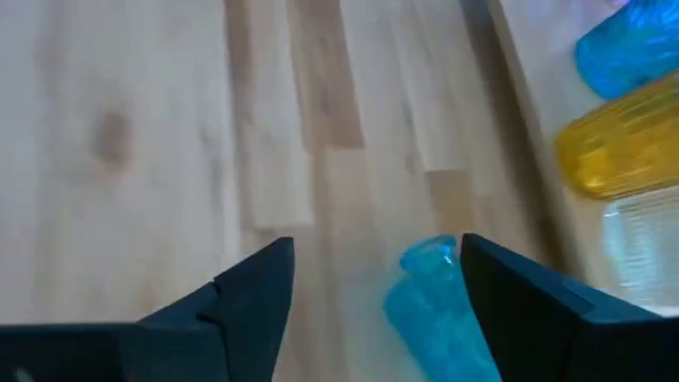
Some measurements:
### Is the gripper currently to the right of the blue vase near (628, 49), so that it must move left? True or false?
False.

### Give the along-axis distance from the fingertip plane to the blue vase near (628, 49). Use mm.
169 millimeters.

### Looking down from my wrist, is the yellow vase near (619, 143) off to my left? True or false?
False.

### Approach-axis distance from fingertips to the yellow vase near (619, 143), please. Use mm.
102 millimeters.

### How far is the blue vase near (628, 49) displaced vertically from the end effector's aim, in the end effector frame? Use mm.
Up 66 millimeters.

